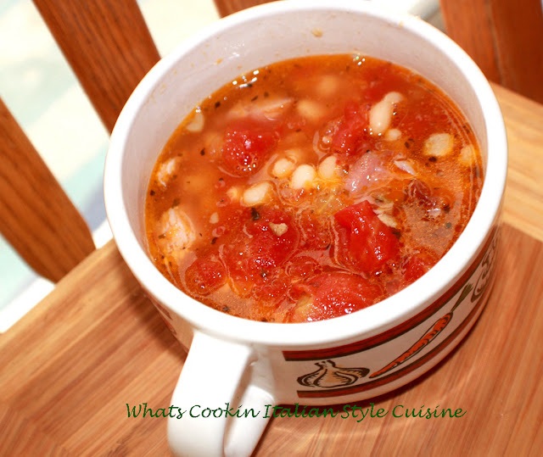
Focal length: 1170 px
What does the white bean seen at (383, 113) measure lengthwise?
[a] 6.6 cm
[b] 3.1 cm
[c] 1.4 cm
c
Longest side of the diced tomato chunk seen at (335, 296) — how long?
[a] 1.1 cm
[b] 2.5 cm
b
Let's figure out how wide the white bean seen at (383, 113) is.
0.7 cm
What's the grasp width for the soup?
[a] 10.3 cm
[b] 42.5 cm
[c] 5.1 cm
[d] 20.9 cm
a
